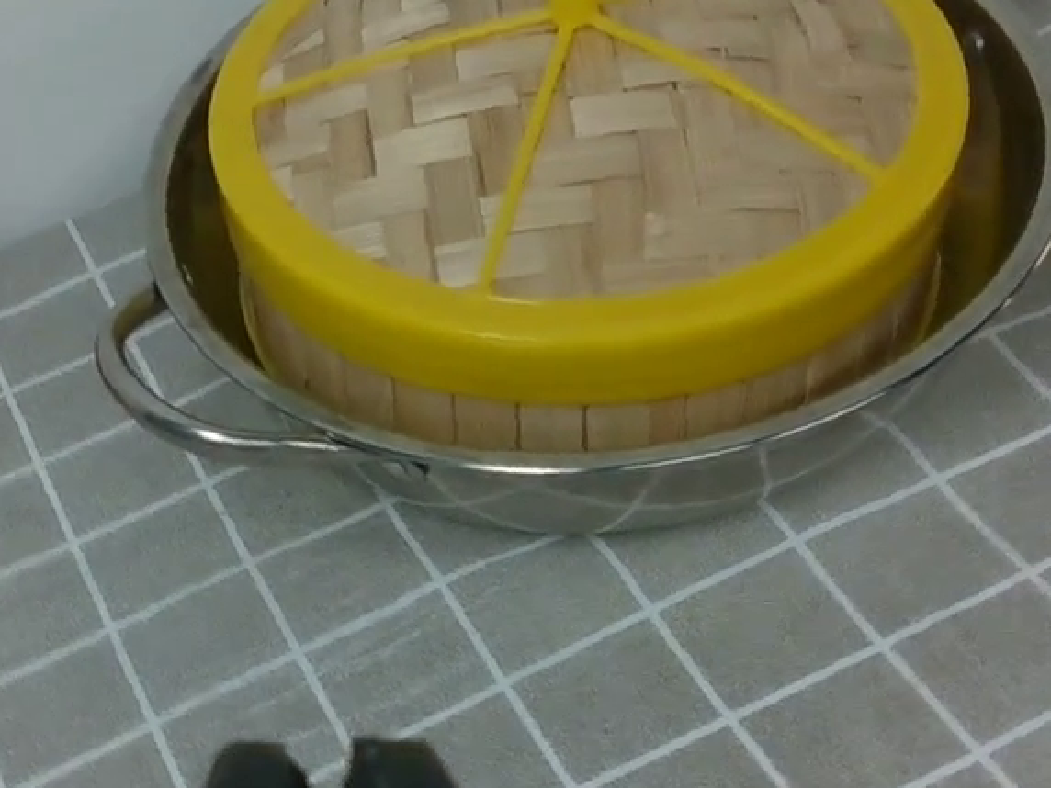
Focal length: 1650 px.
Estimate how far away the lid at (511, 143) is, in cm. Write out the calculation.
True size ≈ 21.1 cm
Opposite edges: (210, 143), (961, 143)
Apparent size = 961 − 210 = 751 px
Distance = focal length × true size / apparent size = 1650 × 21.1 / 751 = 46.4 cm
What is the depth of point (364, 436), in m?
0.443
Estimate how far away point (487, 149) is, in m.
0.458
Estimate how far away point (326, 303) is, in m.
0.453
